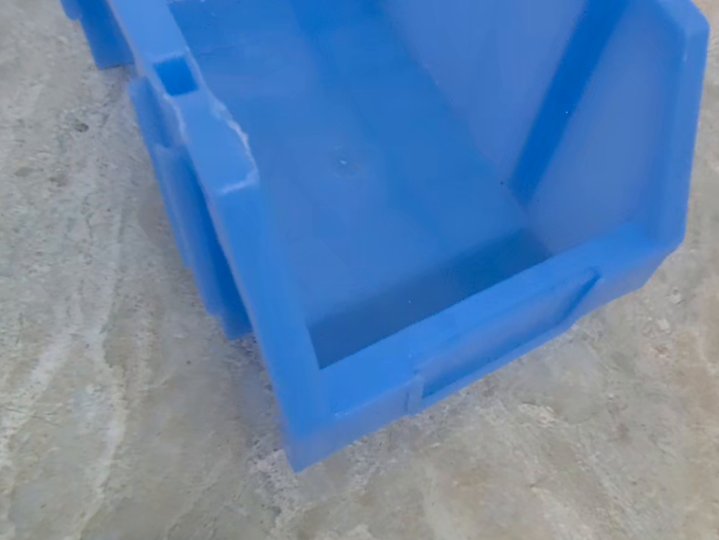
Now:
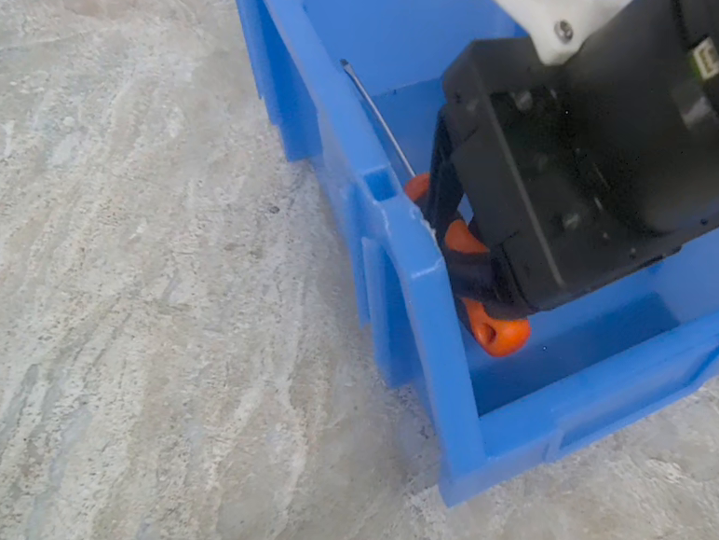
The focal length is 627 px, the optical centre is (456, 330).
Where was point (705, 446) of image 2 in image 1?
[578, 387]
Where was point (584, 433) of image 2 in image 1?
[449, 379]
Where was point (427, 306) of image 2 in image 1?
[242, 230]
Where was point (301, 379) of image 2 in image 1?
[119, 331]
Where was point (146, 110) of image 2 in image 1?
out of view
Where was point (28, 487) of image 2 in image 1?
out of view
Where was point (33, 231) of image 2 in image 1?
out of view
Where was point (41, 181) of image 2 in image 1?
out of view
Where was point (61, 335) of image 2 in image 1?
out of view
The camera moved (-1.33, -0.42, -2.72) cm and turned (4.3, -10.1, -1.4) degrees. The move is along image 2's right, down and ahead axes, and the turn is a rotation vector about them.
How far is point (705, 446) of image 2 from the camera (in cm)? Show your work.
Match in image 1: (578, 387)
Lens distortion: small, but non-square pixels can throw off triangulation
Depth ≈ 26.6 cm
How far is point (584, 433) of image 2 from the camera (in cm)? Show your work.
Match in image 1: (449, 379)
Lens distortion: small, but non-square pixels can throw off triangulation
Depth ≈ 22.6 cm
